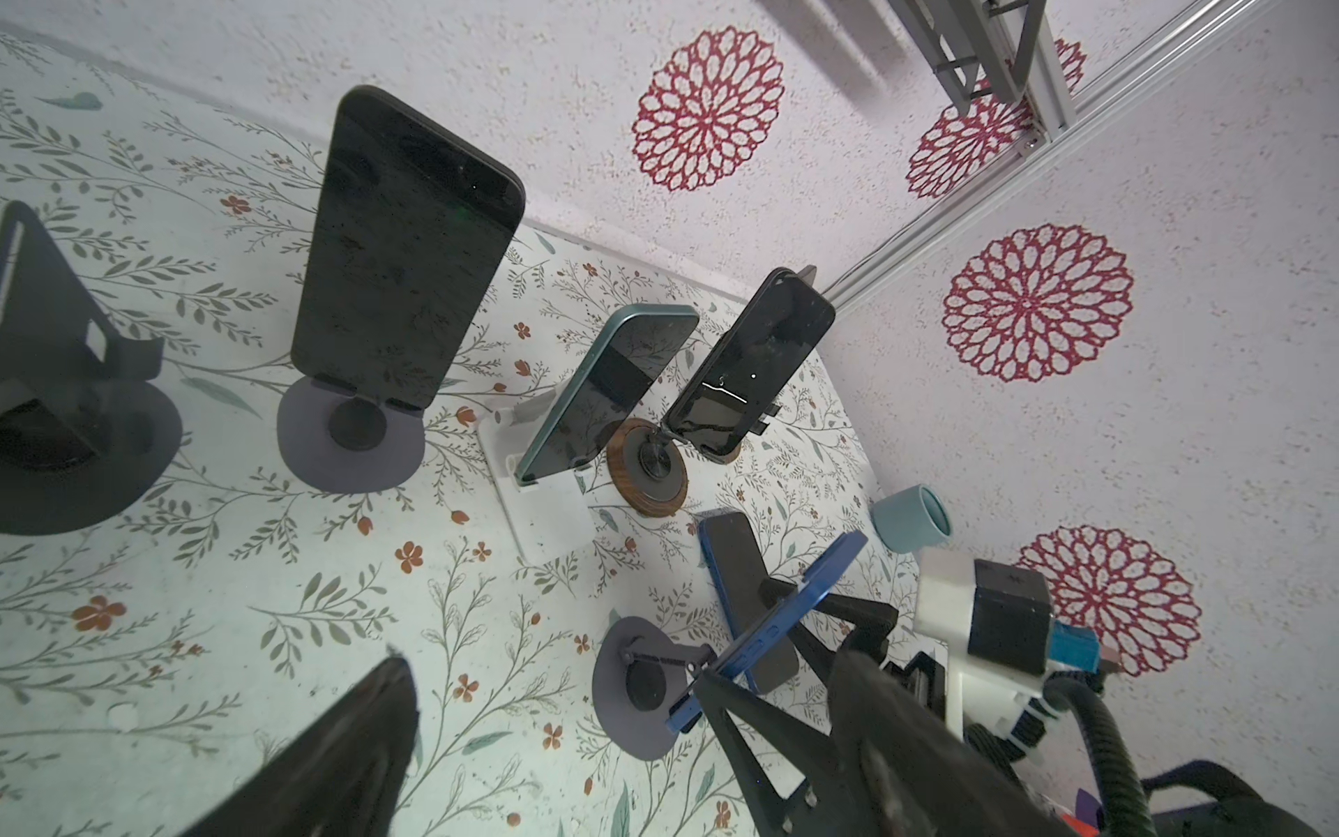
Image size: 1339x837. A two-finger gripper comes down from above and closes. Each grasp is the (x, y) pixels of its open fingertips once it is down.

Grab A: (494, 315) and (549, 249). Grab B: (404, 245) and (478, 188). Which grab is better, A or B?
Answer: B

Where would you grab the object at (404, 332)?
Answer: [[310, 132], [520, 245]]

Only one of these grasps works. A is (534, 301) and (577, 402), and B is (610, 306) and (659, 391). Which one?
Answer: B

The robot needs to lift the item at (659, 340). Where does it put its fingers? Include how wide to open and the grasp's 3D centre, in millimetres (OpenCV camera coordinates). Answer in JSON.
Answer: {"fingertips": [[580, 352], [687, 362]], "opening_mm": 83, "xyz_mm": [5, -30, 269]}

